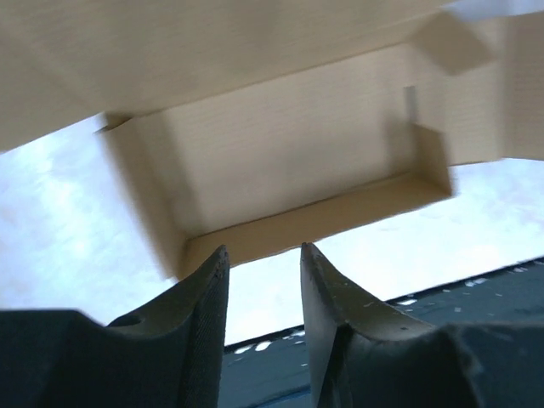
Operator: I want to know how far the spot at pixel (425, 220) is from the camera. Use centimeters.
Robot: 28.9 centimetres
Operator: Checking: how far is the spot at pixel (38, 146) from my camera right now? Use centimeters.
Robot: 22.2 centimetres
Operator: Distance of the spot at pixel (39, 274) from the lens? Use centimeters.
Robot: 24.8 centimetres
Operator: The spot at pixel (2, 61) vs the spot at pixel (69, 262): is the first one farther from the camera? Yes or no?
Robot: no
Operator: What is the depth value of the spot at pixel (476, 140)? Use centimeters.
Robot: 24.3 centimetres
